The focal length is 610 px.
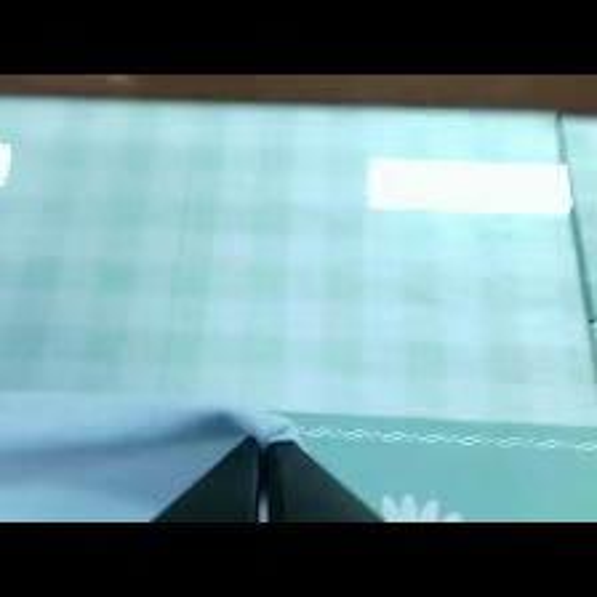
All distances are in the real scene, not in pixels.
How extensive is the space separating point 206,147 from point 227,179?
5.2 cm

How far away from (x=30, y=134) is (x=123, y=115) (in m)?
0.114

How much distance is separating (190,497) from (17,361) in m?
0.544

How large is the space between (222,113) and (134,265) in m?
0.224

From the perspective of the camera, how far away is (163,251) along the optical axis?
0.677 m

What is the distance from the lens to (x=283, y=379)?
0.613 m

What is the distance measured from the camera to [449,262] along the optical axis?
2.159 feet

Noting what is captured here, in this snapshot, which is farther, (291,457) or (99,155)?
(99,155)

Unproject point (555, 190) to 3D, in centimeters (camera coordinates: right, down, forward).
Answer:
(33.2, -15.8, 68.6)

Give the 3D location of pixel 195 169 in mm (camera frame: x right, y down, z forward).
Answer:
(-74, -190, 714)

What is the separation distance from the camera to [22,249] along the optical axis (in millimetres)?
687

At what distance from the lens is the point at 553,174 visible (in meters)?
0.694

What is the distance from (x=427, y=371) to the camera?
61.4cm

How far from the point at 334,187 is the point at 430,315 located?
18.5 centimetres

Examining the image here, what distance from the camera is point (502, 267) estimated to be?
2.145 feet

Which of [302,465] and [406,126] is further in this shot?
[406,126]

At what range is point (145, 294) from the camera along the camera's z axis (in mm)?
659

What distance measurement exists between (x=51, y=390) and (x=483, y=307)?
0.453 meters

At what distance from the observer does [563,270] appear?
2.134 ft

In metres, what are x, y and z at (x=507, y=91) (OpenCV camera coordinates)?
(0.297, -0.287, 0.735)
